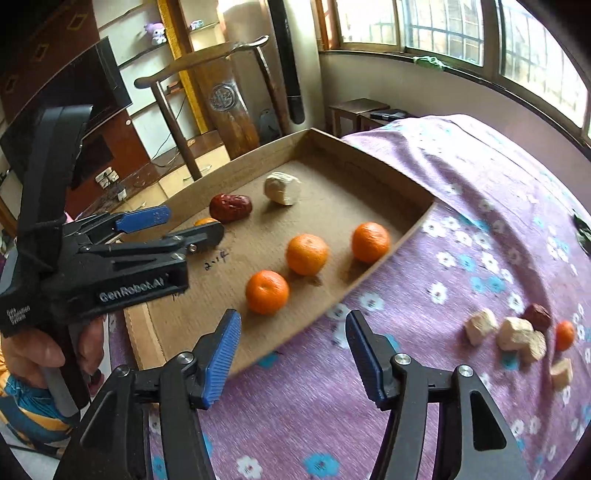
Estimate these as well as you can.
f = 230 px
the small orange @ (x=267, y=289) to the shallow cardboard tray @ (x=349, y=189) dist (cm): 16.2
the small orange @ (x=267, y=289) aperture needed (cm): 3.4
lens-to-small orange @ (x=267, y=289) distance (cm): 16.8
